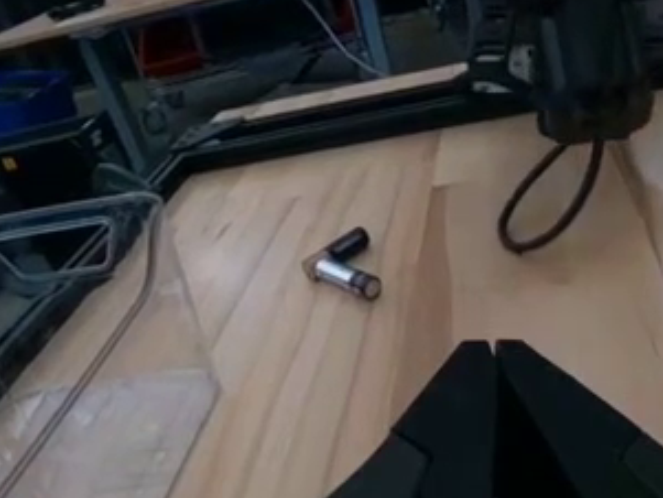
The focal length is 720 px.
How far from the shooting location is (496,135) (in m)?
0.59

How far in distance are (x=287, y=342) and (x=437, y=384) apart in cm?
33.4

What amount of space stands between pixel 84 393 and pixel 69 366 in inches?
1.46

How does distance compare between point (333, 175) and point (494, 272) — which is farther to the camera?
point (333, 175)

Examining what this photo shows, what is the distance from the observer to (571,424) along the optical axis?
7.3cm

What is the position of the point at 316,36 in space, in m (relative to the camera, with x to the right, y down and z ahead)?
(-0.060, -0.961, 3.258)

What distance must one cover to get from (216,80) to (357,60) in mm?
868

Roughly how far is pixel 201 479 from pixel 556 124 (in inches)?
9.91

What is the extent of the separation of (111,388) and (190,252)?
0.498 ft

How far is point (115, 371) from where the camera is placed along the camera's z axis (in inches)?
17.45

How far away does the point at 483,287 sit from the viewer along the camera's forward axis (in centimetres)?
40.4

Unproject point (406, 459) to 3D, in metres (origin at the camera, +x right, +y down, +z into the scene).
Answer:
(0.007, 0.020, 0.067)

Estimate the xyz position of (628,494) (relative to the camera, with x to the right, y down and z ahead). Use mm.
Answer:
(25, 21, 58)

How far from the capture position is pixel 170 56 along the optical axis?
11.602 ft

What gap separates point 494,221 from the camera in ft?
1.52

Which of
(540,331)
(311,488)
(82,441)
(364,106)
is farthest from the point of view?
(364,106)

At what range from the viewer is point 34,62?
3.49 metres

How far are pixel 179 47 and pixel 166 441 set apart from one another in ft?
11.07

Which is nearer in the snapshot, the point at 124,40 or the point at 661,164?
the point at 661,164

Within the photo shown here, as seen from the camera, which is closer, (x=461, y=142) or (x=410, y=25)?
(x=461, y=142)

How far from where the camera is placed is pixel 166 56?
11.622 feet

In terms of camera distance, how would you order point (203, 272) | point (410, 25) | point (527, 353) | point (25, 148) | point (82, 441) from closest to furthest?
point (527, 353), point (82, 441), point (203, 272), point (25, 148), point (410, 25)

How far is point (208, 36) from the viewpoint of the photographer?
3.39 metres
